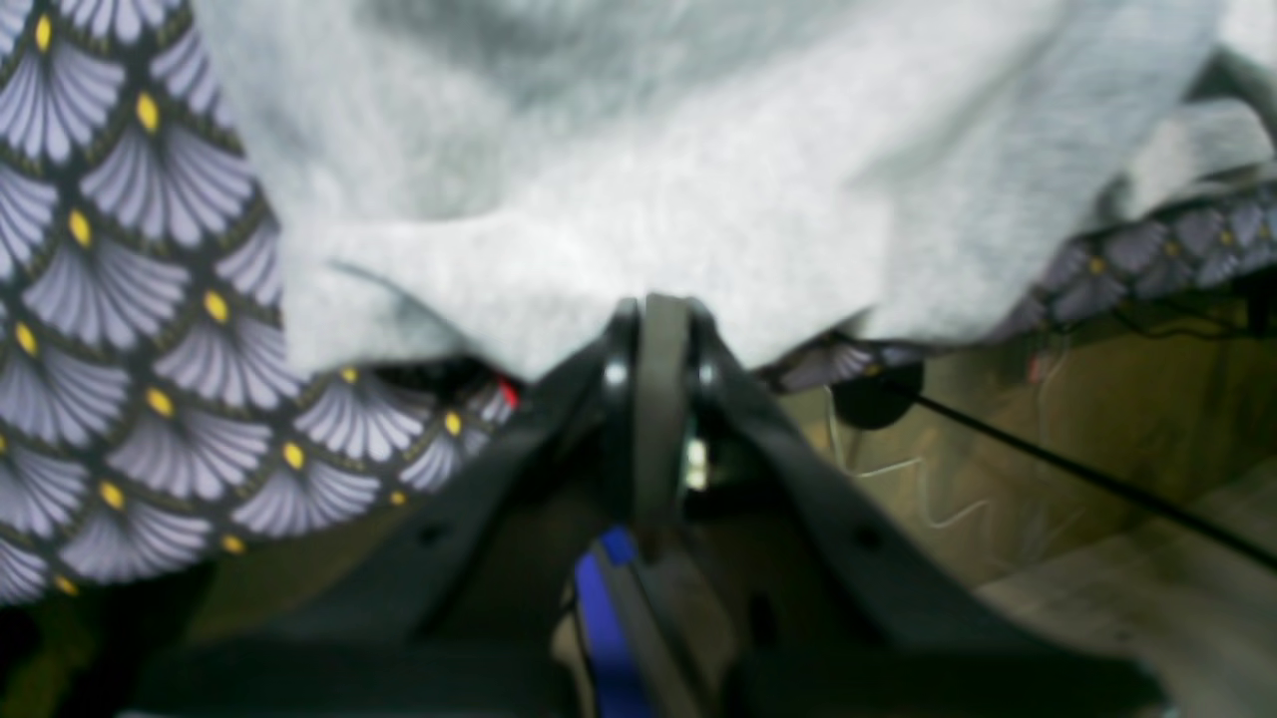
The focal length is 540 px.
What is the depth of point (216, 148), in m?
0.11
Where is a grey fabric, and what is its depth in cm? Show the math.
Location: (818, 163)
Opposite edges: (265, 189), (1102, 189)
Span in pixels = 1102 − 265 = 837 px
True span ≈ 19.8 cm
Depth = focal length × true span ÷ span in pixels = 540 × 19.8 ÷ 837 = 12.8 cm
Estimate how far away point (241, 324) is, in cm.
12.4
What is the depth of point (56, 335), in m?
0.12
